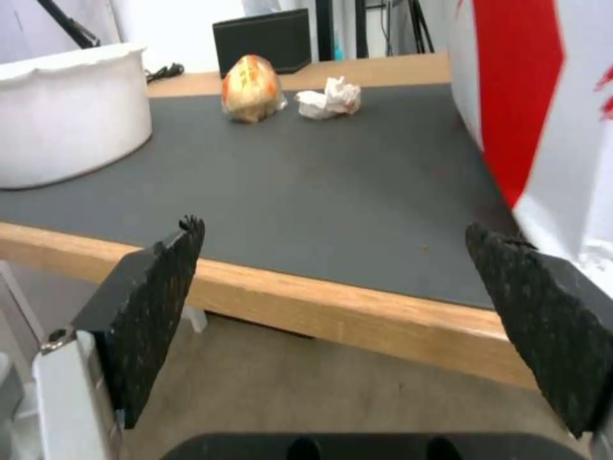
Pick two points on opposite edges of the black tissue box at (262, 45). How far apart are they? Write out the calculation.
Actual size: about 22.2 cm
Edge pixels: (216, 53), (310, 38)
Size in the image = sqrt((310 - 216)^2 + (53 - 38)^2) = 95 px
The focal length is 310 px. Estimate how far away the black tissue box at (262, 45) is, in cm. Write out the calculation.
Distance = focal length * actual size / size in the image = 310 * 22.2 / 95 = 72.4 cm
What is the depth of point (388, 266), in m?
0.188
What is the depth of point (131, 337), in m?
0.074
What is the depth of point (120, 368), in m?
0.070
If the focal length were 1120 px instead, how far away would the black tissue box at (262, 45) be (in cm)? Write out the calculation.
Distance = focal length * actual size / size in the image = 1120 * 22.2 / 95 = 261.7 cm
